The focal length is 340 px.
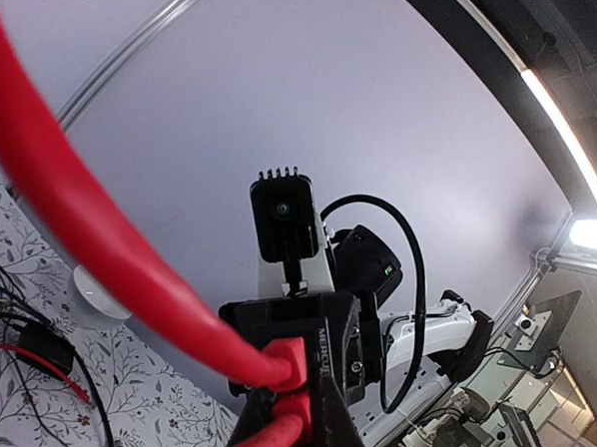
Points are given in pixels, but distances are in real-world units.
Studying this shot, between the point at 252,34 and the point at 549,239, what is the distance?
87.9cm

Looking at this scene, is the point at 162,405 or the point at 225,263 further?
the point at 225,263

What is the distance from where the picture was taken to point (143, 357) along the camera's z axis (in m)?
0.523

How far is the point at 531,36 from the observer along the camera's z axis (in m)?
1.719

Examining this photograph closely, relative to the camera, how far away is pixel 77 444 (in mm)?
268

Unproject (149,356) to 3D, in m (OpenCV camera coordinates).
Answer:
(-0.268, 0.242, 0.543)

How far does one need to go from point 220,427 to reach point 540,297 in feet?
2.757

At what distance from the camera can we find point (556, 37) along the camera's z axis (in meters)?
1.556

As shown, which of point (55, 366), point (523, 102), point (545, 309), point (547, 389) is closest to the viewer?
point (55, 366)

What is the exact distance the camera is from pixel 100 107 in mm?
592

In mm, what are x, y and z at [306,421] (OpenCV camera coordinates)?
(2, 47, 72)

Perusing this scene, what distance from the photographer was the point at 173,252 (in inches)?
24.85

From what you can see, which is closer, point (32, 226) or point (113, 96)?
point (32, 226)

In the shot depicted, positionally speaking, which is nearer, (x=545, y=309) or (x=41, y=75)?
(x=41, y=75)

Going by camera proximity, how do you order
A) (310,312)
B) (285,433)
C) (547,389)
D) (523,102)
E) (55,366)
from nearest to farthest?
(285,433) → (310,312) → (55,366) → (523,102) → (547,389)

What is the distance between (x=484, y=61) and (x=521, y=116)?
503 mm

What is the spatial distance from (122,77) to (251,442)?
728 millimetres

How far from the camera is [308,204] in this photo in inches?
7.64

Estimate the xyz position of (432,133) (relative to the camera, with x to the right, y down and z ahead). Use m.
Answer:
(0.295, -0.197, 0.689)

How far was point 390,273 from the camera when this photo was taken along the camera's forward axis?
0.946 ft

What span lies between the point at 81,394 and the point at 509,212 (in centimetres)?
91.0

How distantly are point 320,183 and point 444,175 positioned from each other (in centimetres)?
28.1

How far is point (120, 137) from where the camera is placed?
0.603m
